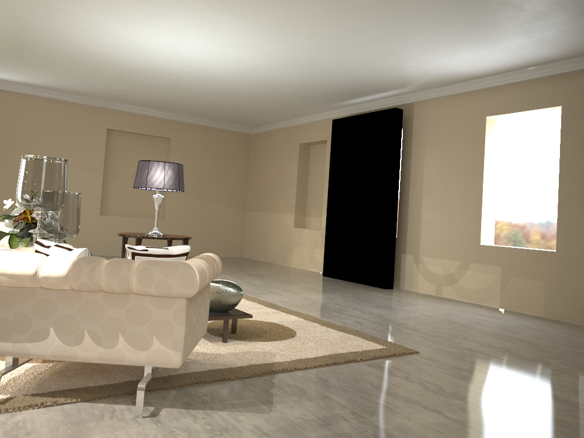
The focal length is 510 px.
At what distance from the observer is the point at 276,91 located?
6400mm

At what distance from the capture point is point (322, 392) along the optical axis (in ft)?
7.38

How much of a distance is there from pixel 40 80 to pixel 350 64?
425 centimetres

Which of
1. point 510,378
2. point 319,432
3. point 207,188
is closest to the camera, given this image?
point 319,432

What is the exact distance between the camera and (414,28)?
13.4ft

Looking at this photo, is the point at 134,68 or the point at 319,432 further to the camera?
the point at 134,68

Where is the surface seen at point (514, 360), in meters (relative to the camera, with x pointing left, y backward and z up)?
(-1.31, -3.02, -0.83)

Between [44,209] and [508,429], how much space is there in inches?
97.1

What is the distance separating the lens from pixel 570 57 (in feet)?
14.8

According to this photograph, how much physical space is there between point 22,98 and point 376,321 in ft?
19.5

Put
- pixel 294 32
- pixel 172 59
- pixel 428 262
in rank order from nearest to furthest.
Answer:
pixel 294 32 < pixel 172 59 < pixel 428 262

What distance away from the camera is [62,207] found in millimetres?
2820

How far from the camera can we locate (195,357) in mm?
2584

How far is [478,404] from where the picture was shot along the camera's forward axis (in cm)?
222

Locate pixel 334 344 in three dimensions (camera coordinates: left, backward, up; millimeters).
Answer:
(-254, -3062, -748)

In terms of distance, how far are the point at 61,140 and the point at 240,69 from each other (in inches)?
132

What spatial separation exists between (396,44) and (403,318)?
7.85ft

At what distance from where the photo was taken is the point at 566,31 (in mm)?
3917

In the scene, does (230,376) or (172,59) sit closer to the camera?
(230,376)

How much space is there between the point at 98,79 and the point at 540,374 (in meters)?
5.90

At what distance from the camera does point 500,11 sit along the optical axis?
12.0ft

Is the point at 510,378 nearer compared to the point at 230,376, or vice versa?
the point at 230,376

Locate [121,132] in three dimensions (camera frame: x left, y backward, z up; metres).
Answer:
(2.71, -7.97, 1.38)
